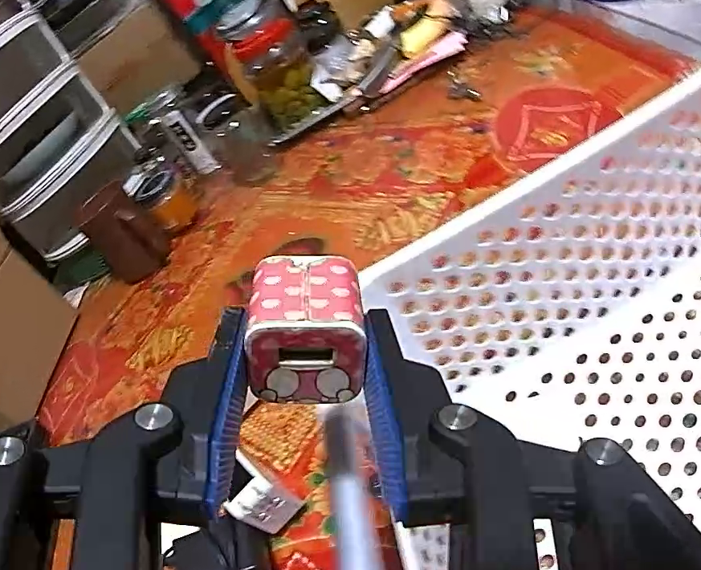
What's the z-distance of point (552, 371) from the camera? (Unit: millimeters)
Somewhere near 281 millimeters.
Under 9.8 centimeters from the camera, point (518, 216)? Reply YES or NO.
NO.
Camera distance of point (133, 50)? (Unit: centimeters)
Looks like 91.9 centimeters.
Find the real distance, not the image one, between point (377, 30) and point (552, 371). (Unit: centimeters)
Roughly 62.5 centimeters.
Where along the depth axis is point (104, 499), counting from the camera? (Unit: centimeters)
Looks like 6.0 centimeters.
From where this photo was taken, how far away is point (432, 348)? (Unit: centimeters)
I'd say 28.0 centimeters.
